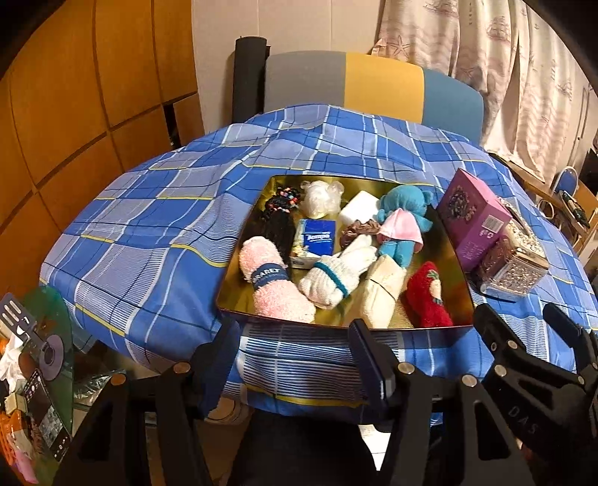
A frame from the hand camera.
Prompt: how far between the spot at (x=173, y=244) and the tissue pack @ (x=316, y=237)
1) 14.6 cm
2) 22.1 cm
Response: 2) 22.1 cm

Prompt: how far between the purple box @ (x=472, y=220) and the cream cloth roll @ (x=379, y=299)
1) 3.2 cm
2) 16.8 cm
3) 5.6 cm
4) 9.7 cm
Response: 2) 16.8 cm

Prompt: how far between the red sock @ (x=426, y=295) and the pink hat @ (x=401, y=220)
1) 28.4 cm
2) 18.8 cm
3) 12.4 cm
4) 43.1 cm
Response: 3) 12.4 cm

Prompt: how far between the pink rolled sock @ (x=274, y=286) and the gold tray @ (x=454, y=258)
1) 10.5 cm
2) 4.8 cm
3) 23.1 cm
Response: 3) 23.1 cm

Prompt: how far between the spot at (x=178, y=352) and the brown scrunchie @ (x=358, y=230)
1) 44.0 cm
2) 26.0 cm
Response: 2) 26.0 cm

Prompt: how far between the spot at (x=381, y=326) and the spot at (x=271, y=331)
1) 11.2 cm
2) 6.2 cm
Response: 1) 11.2 cm

